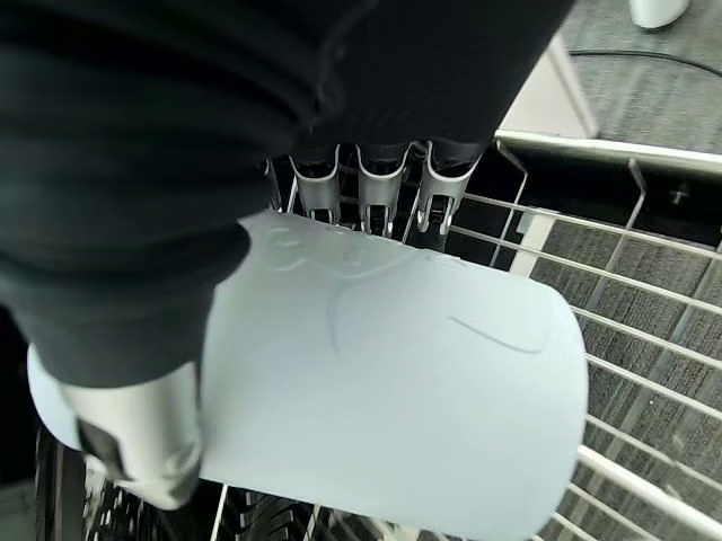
Subtracting the depth of pixel <200, 212> from that of pixel <547, 418> gives 2 inches.
The z-distance from the camera to pixel <252, 286> is 4 inches.
Relative to the camera, pixel <404, 377> sits at a depth of 4 inches.
Comparing how far pixel <274, 232> and pixel <421, 79> are from the camera, the farther is pixel <274, 232>.
Pixel <503, 300> is at a depth of 4 inches.
Going straight from pixel <200, 212> to pixel <274, 232> covers 2 inches.
